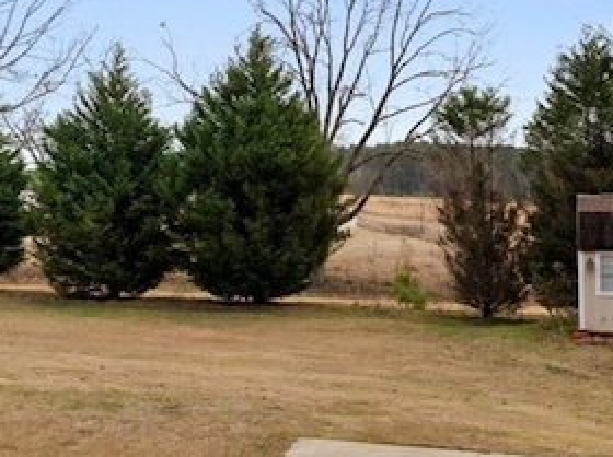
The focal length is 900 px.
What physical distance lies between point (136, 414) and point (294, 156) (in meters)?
13.4

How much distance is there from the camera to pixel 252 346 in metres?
15.7

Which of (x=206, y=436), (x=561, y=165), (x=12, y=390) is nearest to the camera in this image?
(x=206, y=436)

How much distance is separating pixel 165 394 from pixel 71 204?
13844 millimetres

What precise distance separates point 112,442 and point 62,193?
1618cm

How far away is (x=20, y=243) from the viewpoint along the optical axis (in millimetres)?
24348

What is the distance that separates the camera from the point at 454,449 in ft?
24.6

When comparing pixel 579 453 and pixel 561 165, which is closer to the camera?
pixel 579 453

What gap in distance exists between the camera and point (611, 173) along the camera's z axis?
19547mm

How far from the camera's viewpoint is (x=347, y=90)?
30847mm

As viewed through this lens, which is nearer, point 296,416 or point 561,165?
point 296,416

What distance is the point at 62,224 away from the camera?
73.7ft

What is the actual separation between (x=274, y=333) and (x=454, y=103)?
7.55m

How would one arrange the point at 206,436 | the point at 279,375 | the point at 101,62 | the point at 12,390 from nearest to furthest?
the point at 206,436 → the point at 12,390 → the point at 279,375 → the point at 101,62

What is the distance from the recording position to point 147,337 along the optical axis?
53.5 feet

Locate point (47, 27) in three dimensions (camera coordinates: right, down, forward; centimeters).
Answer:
(-929, -716, 3370)

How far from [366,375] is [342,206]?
32.7ft

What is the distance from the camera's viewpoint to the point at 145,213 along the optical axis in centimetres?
2252

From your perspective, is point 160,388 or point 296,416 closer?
point 296,416

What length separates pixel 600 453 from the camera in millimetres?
7599

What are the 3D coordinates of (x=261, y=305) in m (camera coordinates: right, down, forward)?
(-1.10, 1.90, 22.19)

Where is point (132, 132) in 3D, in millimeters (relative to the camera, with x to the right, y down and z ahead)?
(-4324, -2365, 23034)

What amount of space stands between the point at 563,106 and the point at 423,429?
539 inches
